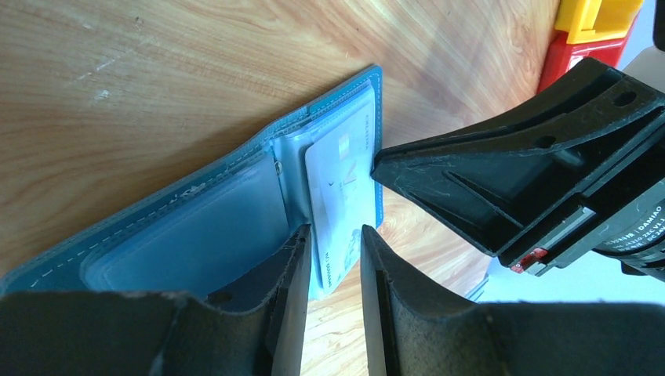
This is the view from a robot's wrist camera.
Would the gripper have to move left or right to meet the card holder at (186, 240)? Left.
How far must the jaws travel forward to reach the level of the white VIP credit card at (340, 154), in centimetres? Approx. 2.5 centimetres.
